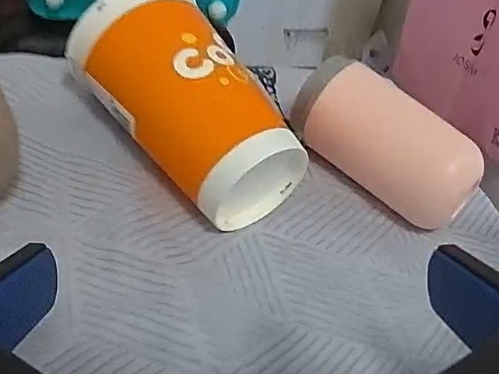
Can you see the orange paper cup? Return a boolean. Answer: True
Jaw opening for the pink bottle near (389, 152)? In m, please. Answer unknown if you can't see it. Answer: About 0.059 metres.
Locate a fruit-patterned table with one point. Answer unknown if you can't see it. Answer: unknown
